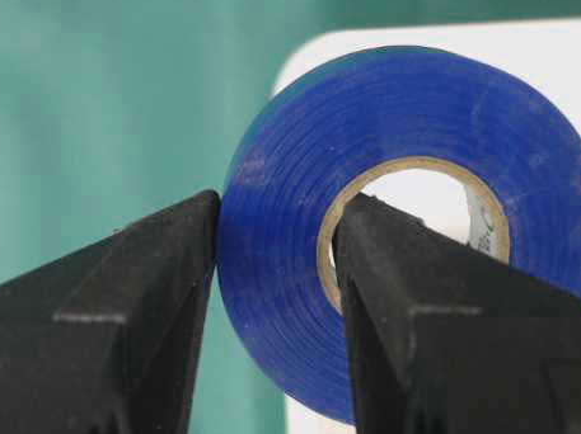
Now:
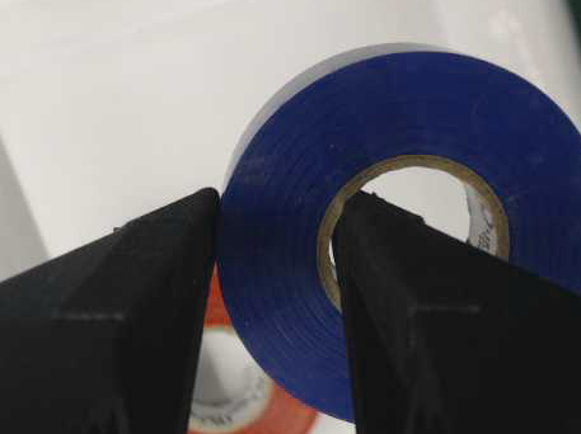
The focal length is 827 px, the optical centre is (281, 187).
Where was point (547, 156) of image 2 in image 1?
moved
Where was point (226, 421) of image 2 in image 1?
hidden
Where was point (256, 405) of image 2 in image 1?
hidden
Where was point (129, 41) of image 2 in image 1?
hidden
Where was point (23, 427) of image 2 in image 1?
on the gripper
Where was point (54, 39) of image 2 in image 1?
hidden
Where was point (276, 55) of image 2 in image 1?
hidden
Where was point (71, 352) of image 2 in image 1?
on the gripper
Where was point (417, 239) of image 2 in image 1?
on the gripper
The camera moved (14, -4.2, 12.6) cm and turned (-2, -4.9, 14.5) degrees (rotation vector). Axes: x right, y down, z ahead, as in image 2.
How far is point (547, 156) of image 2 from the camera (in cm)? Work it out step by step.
Match in image 1: it moved, so can't triangulate
Estimated depth ≈ 14.3 cm
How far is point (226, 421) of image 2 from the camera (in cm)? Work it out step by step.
Match in image 1: hidden, so can't triangulate
Estimated depth ≈ 27.9 cm
